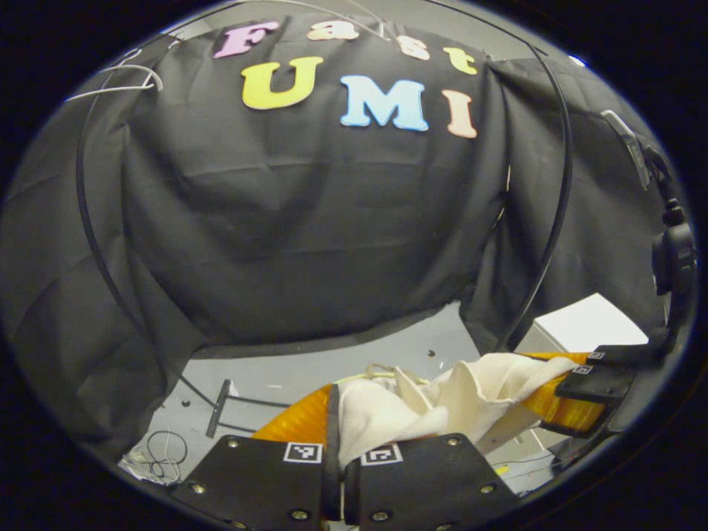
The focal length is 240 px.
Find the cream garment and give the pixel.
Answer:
(440,402)

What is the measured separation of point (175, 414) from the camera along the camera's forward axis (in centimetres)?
71.4

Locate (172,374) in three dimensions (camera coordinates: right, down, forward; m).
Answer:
(-0.880, 0.602, 0.774)

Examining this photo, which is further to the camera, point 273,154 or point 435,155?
point 435,155

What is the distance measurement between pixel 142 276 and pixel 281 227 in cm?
66.5

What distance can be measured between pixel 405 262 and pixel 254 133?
3.200ft

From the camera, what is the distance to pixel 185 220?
755 millimetres

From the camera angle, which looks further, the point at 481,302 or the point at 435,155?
the point at 481,302

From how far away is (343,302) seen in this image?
47.29 inches

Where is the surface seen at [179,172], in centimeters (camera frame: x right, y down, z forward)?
(-67.7, -42.0, 67.0)

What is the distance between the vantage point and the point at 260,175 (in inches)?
30.87

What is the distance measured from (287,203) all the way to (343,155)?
0.306m

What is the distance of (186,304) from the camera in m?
0.936

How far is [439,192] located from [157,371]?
163.9 cm

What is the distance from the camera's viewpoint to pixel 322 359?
1.163 meters

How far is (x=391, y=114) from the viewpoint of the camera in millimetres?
816

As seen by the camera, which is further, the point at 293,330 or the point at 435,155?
the point at 293,330

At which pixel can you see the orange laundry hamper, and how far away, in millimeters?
[304, 420], 91 millimeters

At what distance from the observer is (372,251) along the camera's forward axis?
3.582 ft
